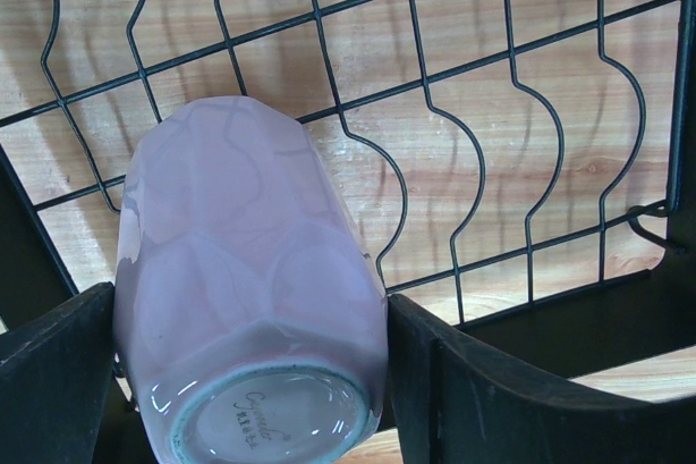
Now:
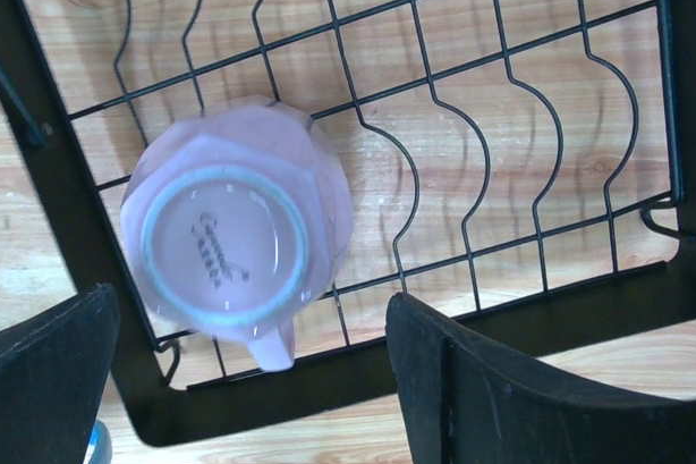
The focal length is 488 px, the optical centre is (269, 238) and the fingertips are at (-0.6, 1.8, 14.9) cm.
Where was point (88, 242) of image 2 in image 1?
[25, 271]
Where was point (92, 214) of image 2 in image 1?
[29, 240]
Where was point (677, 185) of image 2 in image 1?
[673, 196]
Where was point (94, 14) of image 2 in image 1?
out of view
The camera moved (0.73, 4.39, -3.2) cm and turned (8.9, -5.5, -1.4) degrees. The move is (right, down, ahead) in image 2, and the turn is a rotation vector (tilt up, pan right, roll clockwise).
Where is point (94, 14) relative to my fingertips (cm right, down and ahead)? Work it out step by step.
Match in image 1: out of view, so can't triangulate
Estimated depth ≈ 25.0 cm
Right of the camera = (x - centre x) * depth / focal length = (94 - 269) * 25.0 / 488 = -9.0 cm
Down from the camera = (y - centre y) * depth / focal length = (14 - 238) * 25.0 / 488 = -11.5 cm
From the fingertips = (right, down, depth) - fingertips = (-9.0, -11.5, 25.0) - (-0.6, 1.8, 14.9) = (-8.4, -13.3, 10.1) cm
If I closed now, would that point be between the fingertips? no
